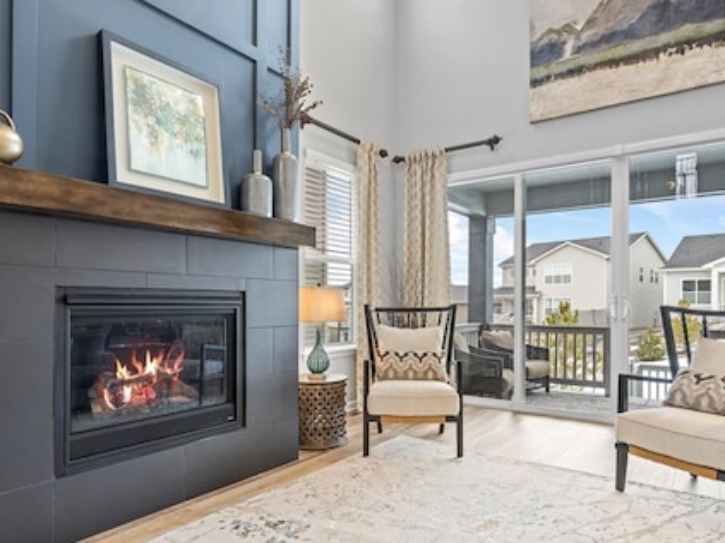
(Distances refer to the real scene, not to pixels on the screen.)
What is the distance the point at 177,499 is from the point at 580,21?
467 centimetres

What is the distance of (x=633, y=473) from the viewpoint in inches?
119

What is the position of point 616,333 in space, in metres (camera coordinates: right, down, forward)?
(2.11, 0.52, 4.29)

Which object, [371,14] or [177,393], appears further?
[371,14]

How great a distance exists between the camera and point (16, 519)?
2112mm

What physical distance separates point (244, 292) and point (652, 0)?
153 inches

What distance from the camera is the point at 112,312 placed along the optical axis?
252 cm

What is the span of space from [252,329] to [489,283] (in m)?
2.67

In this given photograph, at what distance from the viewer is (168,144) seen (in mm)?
2810

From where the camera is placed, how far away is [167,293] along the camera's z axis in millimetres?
2707

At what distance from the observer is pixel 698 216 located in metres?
4.00

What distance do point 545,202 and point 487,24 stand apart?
1.78m

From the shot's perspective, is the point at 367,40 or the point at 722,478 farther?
the point at 367,40

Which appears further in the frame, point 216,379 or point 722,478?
point 216,379

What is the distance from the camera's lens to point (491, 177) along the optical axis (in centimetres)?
494

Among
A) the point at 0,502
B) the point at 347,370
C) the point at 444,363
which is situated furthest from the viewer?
the point at 347,370

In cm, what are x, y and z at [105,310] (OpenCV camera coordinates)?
(-116, 18, 249)

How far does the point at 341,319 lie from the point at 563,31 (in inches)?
125

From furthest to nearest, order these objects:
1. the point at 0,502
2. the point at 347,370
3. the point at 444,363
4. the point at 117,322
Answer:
the point at 347,370 → the point at 444,363 → the point at 117,322 → the point at 0,502

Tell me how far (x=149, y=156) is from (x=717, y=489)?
3.45 m

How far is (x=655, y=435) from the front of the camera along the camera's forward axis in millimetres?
2499

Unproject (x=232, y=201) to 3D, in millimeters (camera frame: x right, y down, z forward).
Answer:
(-746, -401, 3161)

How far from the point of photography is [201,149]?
298cm
